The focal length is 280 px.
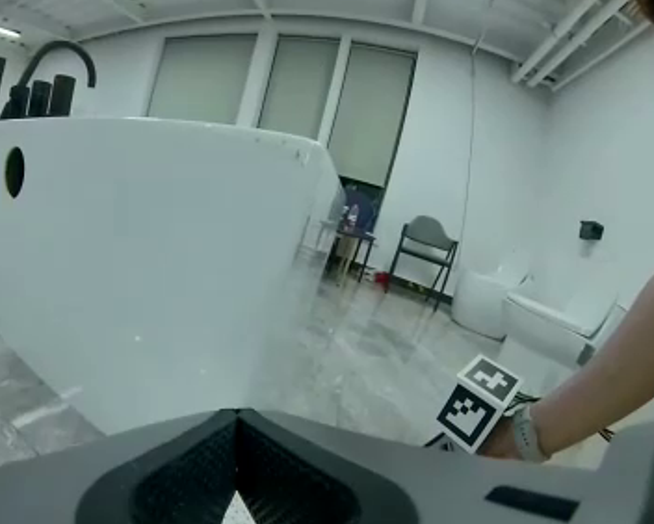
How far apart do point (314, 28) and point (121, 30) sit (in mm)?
3065

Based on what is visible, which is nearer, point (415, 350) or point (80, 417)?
point (80, 417)

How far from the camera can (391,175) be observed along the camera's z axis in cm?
317.2

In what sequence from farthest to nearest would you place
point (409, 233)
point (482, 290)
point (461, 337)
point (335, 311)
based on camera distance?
1. point (409, 233)
2. point (482, 290)
3. point (461, 337)
4. point (335, 311)

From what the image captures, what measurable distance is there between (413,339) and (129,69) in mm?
4999

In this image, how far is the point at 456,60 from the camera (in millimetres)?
2900

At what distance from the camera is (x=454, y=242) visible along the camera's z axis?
107.76 inches

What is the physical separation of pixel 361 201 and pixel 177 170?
9.146 ft

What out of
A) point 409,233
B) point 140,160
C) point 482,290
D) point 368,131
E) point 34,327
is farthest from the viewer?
point 368,131

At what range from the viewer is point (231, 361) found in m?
0.317

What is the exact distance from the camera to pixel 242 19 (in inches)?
116.78

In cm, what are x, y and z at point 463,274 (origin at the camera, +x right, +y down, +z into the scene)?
(120.4, 9.8, 253.2)

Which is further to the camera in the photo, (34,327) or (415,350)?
(415,350)

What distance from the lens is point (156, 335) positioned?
12.76 inches

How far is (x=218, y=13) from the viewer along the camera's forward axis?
9.060 ft

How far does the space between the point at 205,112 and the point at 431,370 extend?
12.331 feet

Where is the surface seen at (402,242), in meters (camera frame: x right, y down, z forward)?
(0.727, -0.187, 2.825)

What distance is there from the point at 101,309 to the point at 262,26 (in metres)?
4.065

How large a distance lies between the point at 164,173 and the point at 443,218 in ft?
10.613

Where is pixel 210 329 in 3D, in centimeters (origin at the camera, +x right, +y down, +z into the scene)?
(-13.7, 8.3, 31.3)

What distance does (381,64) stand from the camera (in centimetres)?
307.5

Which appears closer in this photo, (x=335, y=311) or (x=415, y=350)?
(x=415, y=350)

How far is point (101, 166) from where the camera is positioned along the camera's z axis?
0.975 ft
